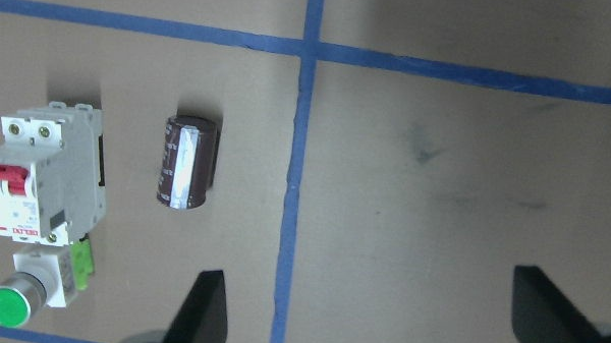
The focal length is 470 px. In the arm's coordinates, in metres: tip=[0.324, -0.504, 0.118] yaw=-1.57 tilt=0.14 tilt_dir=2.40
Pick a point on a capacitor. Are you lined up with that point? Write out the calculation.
Capacitor: pixel (190, 134)
Where the gripper would land: (368, 157)
Offset right in the image ≈ -0.102 m
Offset up in the image ≈ 0.021 m
Image right, in the arm's axes = (cos(yaw), sin(yaw)) = (cos(-1.57), sin(-1.57)) = (0.001, -1.000)
Image up, in the arm's axes = (-sin(yaw), cos(yaw)) = (1.000, 0.001)
Move = offset right × image right + offset up × image up = -0.102 × (0.001, -1.000) + 0.021 × (1.000, 0.001) = (0.021, 0.102) m
Goal = tip + move = (0.324, -0.504) + (0.021, 0.102) = (0.345, -0.402) m
Distance to move = √(0.021² + 0.102²) = 0.104 m
Lined up (within 0.02 m)? 0.104 ≥ 0.02, so no
